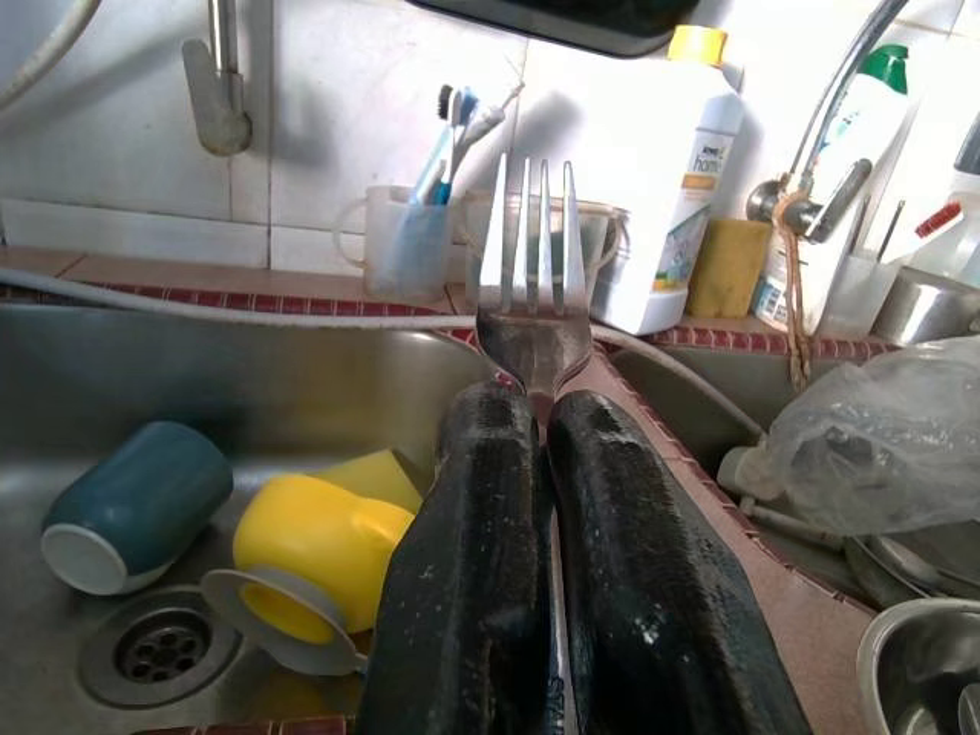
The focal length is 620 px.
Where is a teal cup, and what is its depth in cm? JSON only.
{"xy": [124, 521], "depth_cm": 35.7}
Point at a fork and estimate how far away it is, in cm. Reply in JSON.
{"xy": [532, 310], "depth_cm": 13.6}
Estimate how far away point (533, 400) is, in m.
0.116
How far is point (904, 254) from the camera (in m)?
0.587
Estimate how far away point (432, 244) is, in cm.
46.1
